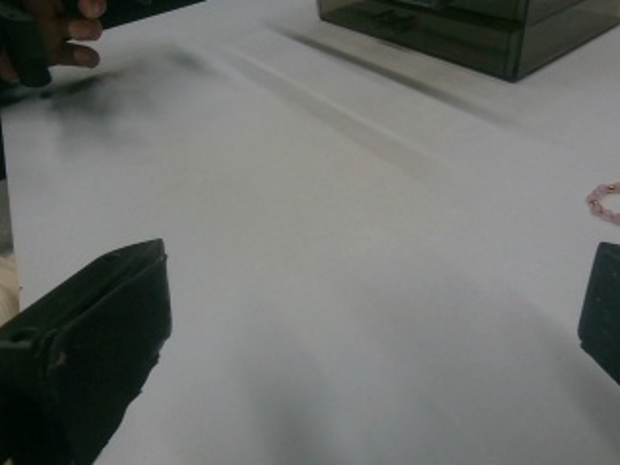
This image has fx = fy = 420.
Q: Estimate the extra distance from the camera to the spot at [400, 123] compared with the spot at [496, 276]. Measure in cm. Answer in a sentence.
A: Depth-wise, the spot at [400, 123] exceeds the spot at [496, 276] by 9.5cm.
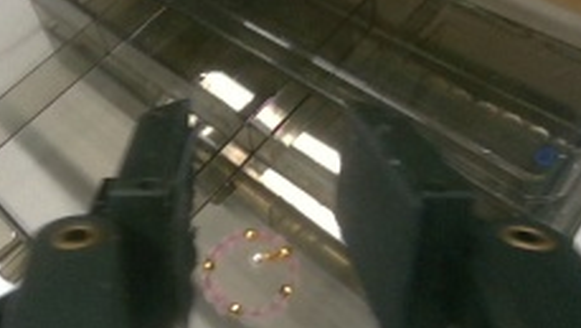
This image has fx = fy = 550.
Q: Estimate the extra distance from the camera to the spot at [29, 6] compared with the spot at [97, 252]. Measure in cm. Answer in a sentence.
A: Depth-wise, the spot at [29, 6] exceeds the spot at [97, 252] by 16.4cm.
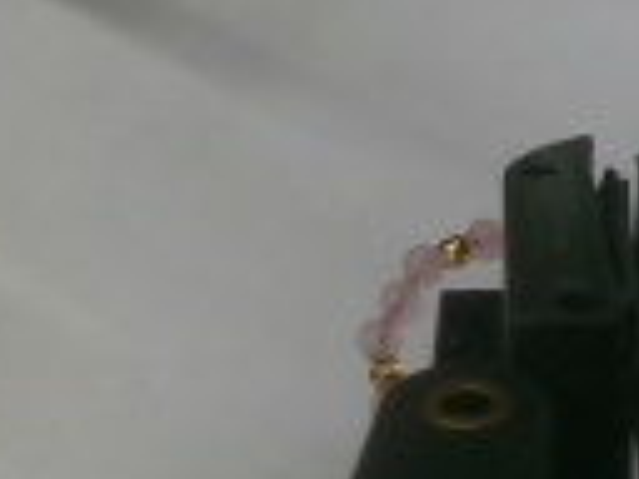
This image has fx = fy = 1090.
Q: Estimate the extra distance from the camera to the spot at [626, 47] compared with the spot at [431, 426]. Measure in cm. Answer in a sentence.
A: Depth-wise, the spot at [626, 47] exceeds the spot at [431, 426] by 11.3cm.
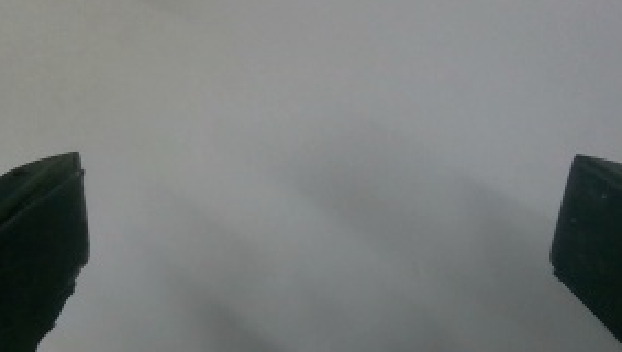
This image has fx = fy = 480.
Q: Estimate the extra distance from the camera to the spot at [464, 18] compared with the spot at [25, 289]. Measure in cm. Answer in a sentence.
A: Depth-wise, the spot at [464, 18] exceeds the spot at [25, 289] by 12.5cm.
